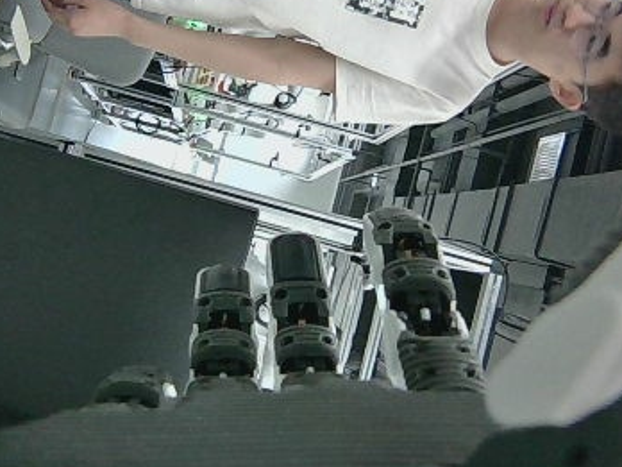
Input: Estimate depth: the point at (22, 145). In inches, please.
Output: 24.9 in.
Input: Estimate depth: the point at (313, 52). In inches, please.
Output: 50.3 in.
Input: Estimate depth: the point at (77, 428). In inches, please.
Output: 3.5 in.
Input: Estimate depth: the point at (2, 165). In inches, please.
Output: 24.8 in.
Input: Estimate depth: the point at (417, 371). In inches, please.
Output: 7.6 in.
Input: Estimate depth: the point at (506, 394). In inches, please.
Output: 3.2 in.
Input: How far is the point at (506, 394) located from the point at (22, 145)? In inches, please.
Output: 24.0 in.
